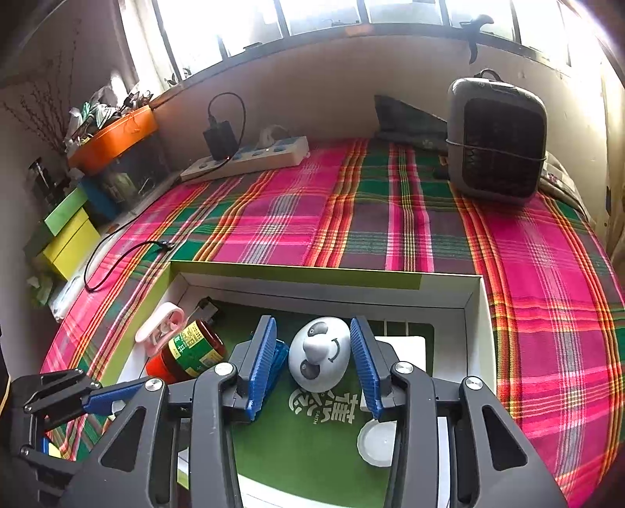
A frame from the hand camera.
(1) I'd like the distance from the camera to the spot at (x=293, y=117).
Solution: about 0.390 metres
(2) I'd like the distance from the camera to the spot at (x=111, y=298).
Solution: about 0.236 metres
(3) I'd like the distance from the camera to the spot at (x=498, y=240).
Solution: about 0.170 metres
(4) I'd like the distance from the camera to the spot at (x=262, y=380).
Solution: about 0.083 metres
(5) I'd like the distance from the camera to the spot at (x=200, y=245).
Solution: about 0.256 metres
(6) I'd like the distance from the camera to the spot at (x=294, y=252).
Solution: about 0.216 metres
